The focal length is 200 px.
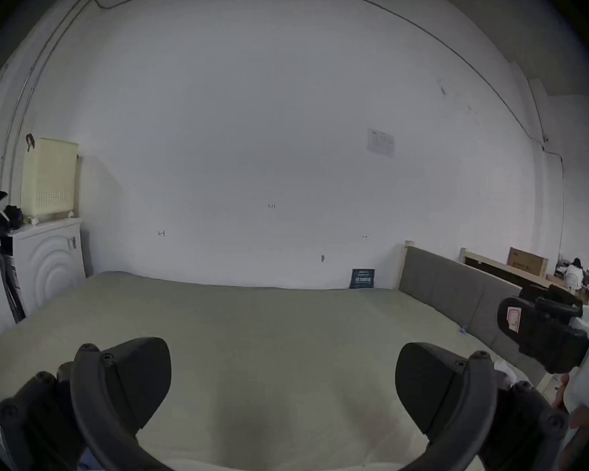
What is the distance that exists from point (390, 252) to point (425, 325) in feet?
2.021

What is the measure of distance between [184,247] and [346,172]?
3.416 ft

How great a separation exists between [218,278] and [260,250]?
300 mm

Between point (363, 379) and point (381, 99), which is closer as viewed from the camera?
point (363, 379)

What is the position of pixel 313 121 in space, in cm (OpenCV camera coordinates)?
(11.8, -67.4, 107.5)

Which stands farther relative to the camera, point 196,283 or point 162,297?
point 196,283

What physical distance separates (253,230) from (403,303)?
947mm

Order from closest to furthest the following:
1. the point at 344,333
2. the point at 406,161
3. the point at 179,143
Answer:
the point at 344,333 < the point at 179,143 < the point at 406,161

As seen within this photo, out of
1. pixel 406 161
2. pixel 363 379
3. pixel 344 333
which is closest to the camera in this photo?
pixel 363 379

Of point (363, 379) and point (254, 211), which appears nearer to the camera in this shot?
point (363, 379)

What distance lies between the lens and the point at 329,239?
119.2cm

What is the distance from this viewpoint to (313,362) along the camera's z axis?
1.801 ft

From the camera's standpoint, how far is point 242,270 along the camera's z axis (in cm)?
111.1

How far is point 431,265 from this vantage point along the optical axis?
990mm

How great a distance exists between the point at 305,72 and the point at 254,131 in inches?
21.07

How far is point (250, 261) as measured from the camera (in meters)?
1.115

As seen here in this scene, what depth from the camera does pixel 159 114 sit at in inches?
35.09

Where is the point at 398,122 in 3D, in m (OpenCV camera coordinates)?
(0.730, -0.799, 1.164)

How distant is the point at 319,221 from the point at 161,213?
3.024 ft

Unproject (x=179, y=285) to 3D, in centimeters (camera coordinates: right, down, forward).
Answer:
(-63.0, 26.6, 96.7)

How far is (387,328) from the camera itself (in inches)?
29.69

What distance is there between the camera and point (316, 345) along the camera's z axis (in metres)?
0.640

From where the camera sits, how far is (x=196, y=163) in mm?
990
